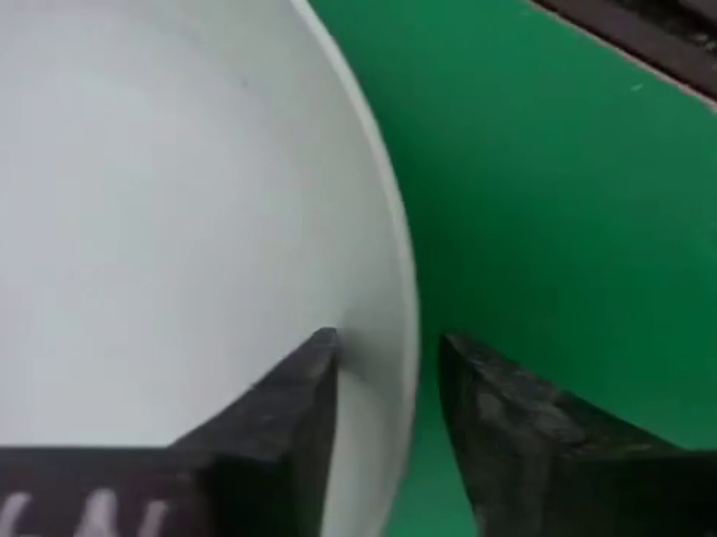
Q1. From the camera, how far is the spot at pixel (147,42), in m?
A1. 0.117m

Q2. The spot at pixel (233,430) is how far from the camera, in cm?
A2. 6.2cm

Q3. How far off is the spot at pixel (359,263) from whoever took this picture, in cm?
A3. 10.5cm

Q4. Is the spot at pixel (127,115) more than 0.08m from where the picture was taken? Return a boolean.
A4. true

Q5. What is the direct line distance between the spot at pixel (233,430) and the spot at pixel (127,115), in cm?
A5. 9.6cm

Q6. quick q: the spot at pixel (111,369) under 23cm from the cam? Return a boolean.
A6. true

